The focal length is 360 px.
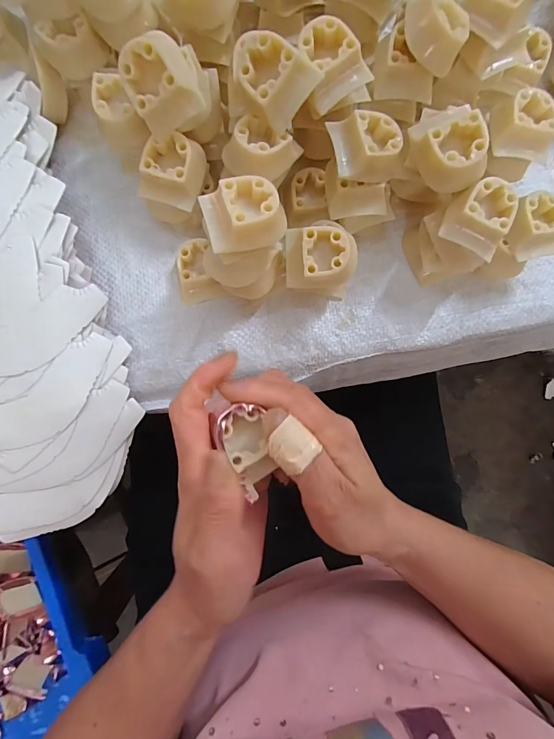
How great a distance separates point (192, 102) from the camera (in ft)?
0.69

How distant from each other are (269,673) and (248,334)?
217 mm

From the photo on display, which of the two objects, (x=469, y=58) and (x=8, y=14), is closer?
(x=469, y=58)

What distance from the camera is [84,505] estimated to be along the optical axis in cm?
24.8

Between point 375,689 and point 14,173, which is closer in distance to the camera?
point 375,689

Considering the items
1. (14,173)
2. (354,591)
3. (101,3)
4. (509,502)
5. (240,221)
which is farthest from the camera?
(509,502)

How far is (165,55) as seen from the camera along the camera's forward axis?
0.20 m

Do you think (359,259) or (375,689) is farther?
(359,259)

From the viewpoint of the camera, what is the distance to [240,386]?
0.598 ft

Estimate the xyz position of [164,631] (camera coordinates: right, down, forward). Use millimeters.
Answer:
(-60, 140, 195)

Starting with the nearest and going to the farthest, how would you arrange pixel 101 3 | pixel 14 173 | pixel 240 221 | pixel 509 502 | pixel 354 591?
pixel 240 221, pixel 101 3, pixel 14 173, pixel 354 591, pixel 509 502

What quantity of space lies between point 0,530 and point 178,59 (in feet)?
1.04

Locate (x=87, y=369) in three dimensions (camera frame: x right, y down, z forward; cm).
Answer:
(-12.5, 0.0, 24.0)

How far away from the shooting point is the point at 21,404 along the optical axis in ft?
0.77

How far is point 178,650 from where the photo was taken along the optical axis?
0.19m

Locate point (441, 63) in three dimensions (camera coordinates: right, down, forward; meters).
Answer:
(0.102, -0.189, 0.226)

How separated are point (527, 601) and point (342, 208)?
0.27 metres

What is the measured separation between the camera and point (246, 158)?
0.22m

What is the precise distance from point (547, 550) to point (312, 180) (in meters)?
1.17

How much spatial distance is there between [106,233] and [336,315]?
179 millimetres

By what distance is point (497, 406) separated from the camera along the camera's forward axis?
1.00 meters

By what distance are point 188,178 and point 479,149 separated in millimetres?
173

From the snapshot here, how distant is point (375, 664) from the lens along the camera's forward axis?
21.4 cm
